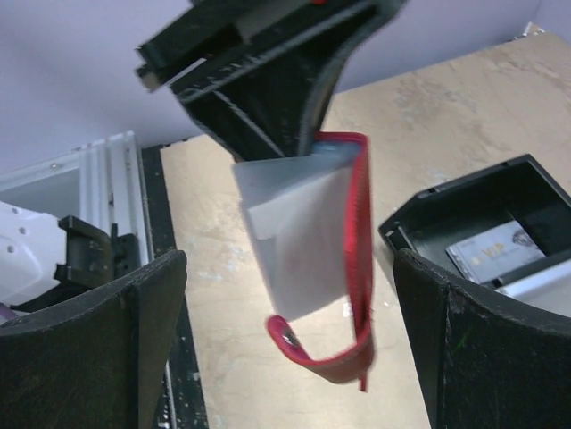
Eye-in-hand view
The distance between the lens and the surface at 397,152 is 19.9 inches.
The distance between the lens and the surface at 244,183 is 6.6 inches.
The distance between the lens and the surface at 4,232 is 9.9 inches.
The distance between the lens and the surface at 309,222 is 6.5 inches.
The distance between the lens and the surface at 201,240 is 18.3 inches.
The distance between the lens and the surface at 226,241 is 18.1 inches.
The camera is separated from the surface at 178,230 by 18.7 inches.
